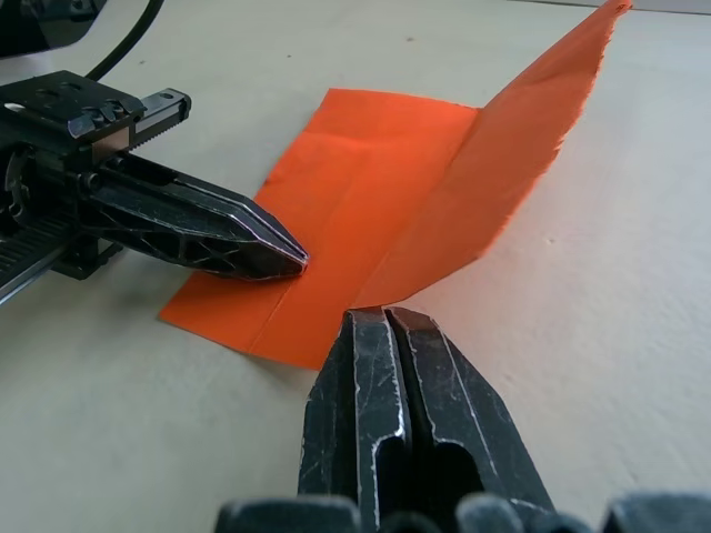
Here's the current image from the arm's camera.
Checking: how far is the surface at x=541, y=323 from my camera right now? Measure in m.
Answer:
Roughly 0.134 metres from the viewpoint.
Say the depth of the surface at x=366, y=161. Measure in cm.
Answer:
Roughly 19.4 centimetres from the viewpoint.
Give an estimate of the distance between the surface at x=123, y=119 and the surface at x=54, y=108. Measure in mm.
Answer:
Somewhere around 19 millimetres.
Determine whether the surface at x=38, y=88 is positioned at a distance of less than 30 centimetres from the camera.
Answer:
yes
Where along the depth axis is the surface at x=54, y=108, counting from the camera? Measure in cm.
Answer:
13.3 centimetres.
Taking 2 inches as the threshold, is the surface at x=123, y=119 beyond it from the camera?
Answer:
yes
